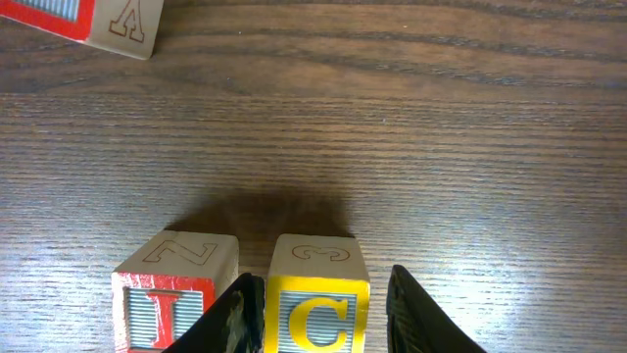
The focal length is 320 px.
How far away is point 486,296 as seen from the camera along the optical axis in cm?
12.3

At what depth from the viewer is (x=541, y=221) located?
0.383ft

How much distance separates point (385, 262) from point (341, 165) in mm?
41

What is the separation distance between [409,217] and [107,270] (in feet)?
0.39

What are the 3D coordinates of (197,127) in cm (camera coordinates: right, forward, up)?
(-4.1, 11.1, 1.7)

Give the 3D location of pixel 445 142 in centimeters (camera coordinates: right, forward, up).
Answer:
(4.6, 11.1, 1.2)

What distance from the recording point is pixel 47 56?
0.11 meters

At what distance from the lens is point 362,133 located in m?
0.11

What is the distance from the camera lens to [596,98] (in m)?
0.11

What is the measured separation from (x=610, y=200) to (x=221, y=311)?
0.451 feet

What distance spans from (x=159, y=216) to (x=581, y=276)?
0.16 metres

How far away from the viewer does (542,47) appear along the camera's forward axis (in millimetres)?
104

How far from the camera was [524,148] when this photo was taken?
11.1 cm

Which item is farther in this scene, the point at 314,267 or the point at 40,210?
the point at 40,210

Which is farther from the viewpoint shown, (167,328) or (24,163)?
(24,163)

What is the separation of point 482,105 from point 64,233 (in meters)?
0.16

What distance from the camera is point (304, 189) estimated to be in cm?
11.5

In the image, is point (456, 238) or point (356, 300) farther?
point (456, 238)

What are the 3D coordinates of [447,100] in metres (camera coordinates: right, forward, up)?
(0.045, 0.108, 0.026)

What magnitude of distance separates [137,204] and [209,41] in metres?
0.06

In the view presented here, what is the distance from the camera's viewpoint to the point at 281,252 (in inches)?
4.08
